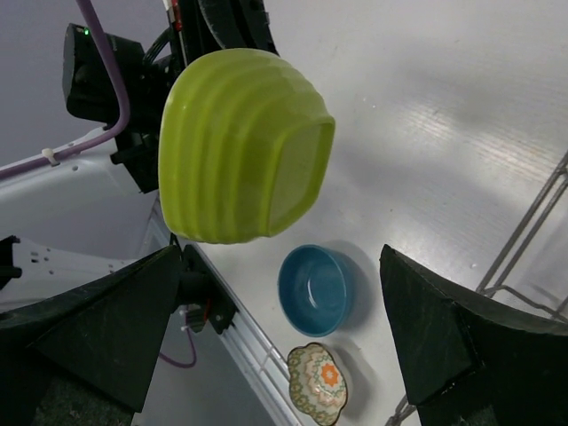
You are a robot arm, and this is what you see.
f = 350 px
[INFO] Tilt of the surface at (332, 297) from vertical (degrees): 86 degrees
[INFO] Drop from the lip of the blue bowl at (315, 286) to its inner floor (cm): 3.5 cm
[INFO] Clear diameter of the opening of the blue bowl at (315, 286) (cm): 10.8 cm
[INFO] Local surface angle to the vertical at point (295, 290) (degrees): 33 degrees
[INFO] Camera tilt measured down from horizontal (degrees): 44 degrees
